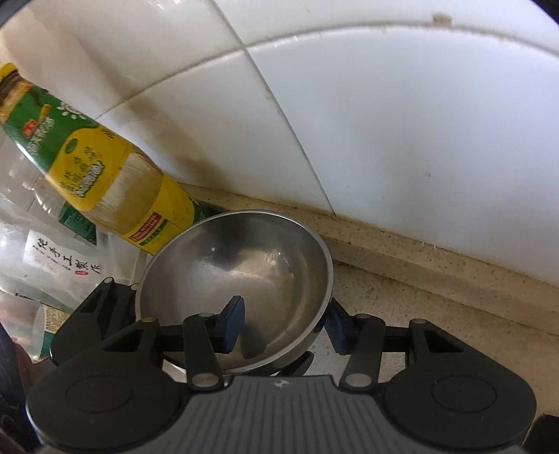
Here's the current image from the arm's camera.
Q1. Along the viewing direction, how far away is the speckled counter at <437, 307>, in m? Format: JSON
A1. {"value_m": 0.152}

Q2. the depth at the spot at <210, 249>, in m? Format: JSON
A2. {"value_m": 0.175}

